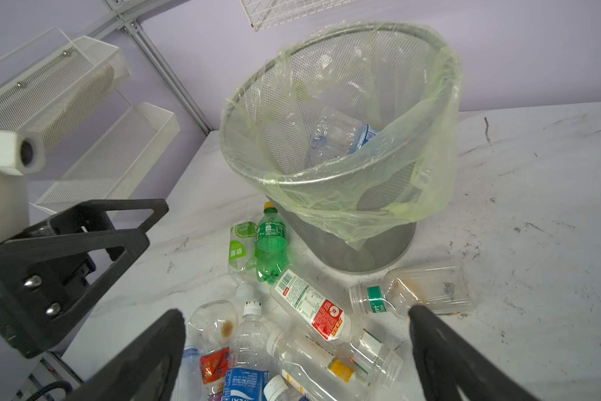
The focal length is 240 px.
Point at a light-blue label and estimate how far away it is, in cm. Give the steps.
Pixel: (244, 381)
Opposite edges: (224, 384), (265, 384)
Span in pixels = 265 - 224 = 41 px
Actual span ≈ 5.6 cm
Depth = focal length · actual span / span in pixels = 240 · 5.6 / 41 = 32.8 cm
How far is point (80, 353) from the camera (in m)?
0.531
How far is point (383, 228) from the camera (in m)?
0.221
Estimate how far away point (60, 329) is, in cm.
15.4
